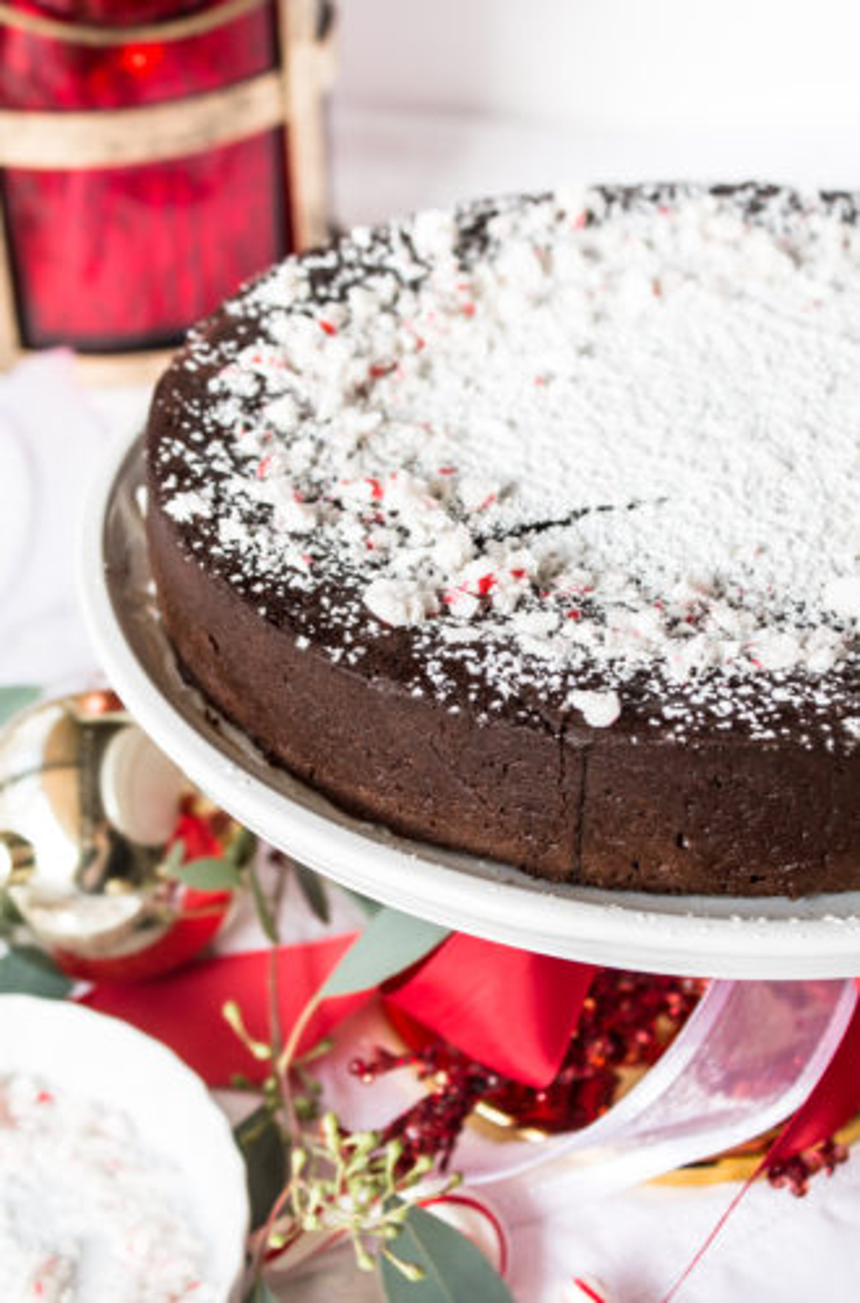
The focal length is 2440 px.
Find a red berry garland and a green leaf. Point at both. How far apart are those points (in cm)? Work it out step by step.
Red berry garland: pixel (577, 1085), depth ≈ 81.9 cm
Green leaf: pixel (384, 952), depth ≈ 79.4 cm
Difference across the image ≈ 8.0 cm
Depth difference = 81.9 - 79.4 = 2.5 cm
Straight-line distance = sqrt(difference across the image^2 + depth difference^2) = sqrt(8.0^2 + 2.5^2) = 8.4 cm
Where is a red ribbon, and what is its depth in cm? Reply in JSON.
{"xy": [436, 996], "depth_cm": 81.2}
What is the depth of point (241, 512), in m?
0.767
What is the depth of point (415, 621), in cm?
72.3
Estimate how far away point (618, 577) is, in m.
0.743
